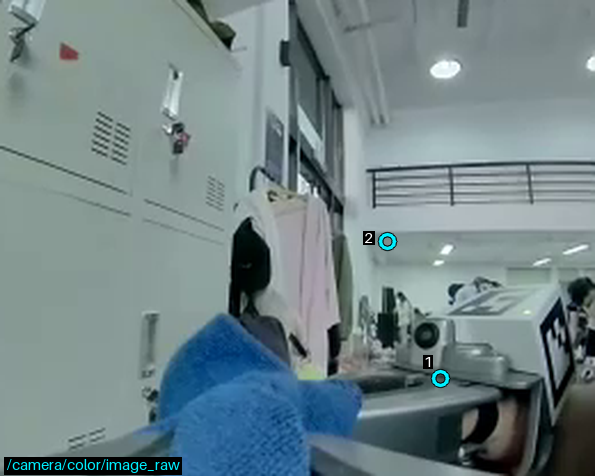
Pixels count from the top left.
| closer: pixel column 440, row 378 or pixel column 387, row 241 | pixel column 440, row 378 |
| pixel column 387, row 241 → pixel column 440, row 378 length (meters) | 6.08 |
